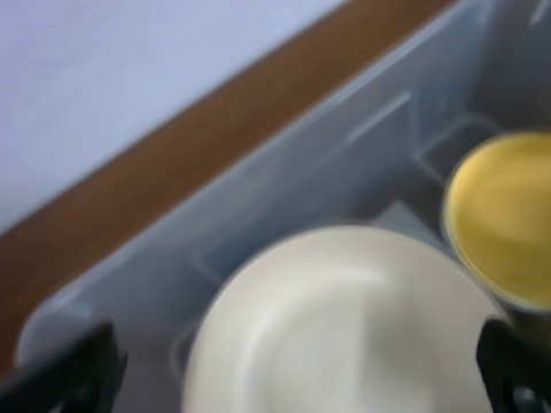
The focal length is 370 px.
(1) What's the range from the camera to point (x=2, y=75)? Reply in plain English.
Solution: 32.7 cm.
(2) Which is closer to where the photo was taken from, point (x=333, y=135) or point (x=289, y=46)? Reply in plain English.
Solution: Point (x=333, y=135) is in front.
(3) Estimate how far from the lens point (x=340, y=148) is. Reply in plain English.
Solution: I'd say 25.7 cm.
